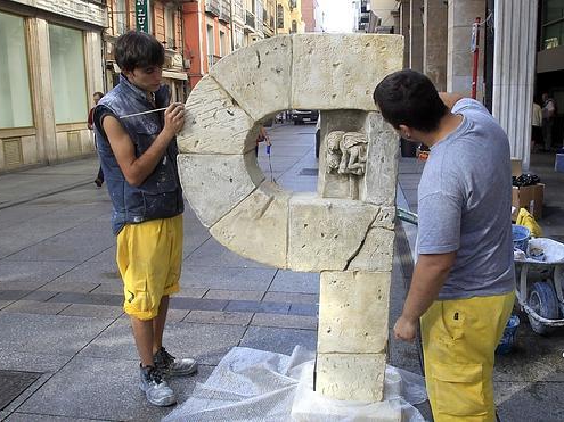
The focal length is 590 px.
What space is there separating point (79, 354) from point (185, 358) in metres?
0.70

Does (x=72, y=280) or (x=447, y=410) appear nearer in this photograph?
(x=447, y=410)

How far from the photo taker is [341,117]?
265cm

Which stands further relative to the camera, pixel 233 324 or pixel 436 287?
pixel 233 324

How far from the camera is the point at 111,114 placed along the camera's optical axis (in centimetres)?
280

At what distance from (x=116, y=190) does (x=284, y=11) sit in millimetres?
60487

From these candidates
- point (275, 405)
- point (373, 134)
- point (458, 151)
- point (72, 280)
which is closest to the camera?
point (458, 151)

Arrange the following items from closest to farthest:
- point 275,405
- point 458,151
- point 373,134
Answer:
point 458,151 → point 373,134 → point 275,405

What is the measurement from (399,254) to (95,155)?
45.0ft

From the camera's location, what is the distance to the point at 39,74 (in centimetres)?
1491

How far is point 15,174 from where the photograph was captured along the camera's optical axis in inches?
521

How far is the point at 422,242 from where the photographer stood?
194 cm

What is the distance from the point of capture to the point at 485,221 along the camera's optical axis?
6.52 feet

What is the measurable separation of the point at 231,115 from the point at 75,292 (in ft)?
9.38

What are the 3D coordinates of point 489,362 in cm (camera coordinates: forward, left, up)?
(212, -76, -55)

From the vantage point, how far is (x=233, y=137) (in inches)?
106

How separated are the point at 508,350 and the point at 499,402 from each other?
585mm

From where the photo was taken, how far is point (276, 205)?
2.74m

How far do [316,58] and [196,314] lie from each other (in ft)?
7.95

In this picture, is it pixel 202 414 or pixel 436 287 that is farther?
pixel 202 414

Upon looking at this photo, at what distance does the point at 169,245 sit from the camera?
3085 millimetres

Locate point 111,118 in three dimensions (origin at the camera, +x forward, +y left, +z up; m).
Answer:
(2.79, 0.80, 0.43)

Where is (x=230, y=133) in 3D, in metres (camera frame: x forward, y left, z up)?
(2.68, 0.23, 0.35)
